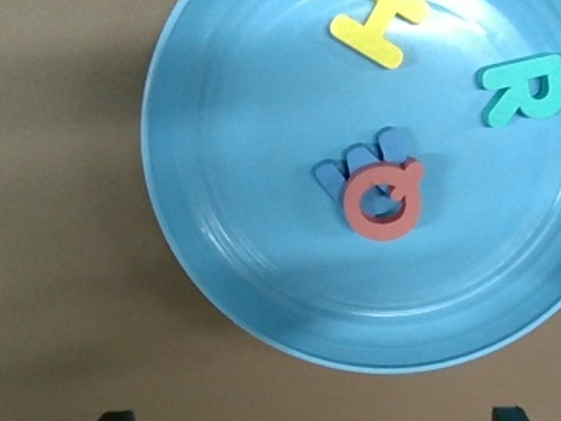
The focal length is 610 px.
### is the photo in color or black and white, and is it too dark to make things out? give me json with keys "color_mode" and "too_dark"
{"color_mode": "color", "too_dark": false}

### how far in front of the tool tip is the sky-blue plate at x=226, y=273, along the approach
97 mm

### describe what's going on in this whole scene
a round blue plate sits on a plain brown surface, running off the top and right of the view. on it are a few colorful letter shapes: a yellow one cut off at the top, a green r on the right, and a red q lying on top of a blue letter near the middle. two dark tips, probably the gripper's fingers, just show at the bottom edge.

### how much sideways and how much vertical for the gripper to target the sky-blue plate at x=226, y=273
43 mm to the left, then 16 mm up

